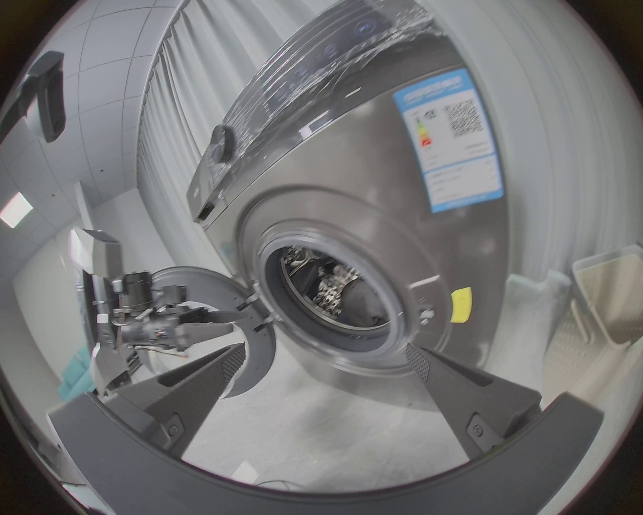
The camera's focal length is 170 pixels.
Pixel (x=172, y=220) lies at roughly 181.9 cm from the camera.
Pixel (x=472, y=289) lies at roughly 15.4 cm from the camera.
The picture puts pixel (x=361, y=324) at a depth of 43.4 cm.
